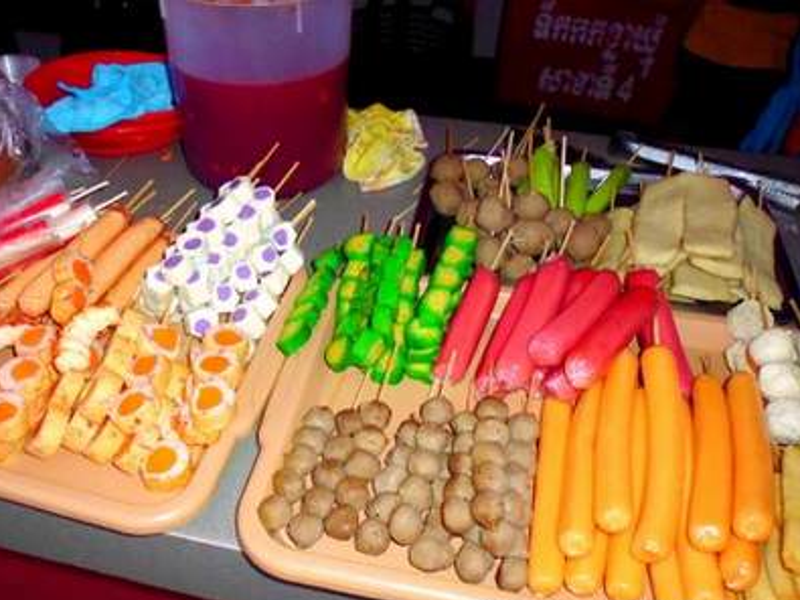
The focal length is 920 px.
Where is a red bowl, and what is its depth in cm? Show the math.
Location: (118, 132)
Edge pixels: (43, 63), (167, 144)
Size in the image = √((167 - 43)² + (144 - 63)²) = 148 px
Real size ≈ 15.3 cm
Depth = focal length · real size / size in the image = 920 · 15.3 / 148 = 95.1 cm
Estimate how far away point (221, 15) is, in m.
0.76
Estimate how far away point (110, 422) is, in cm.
64.3
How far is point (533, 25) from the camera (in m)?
1.29
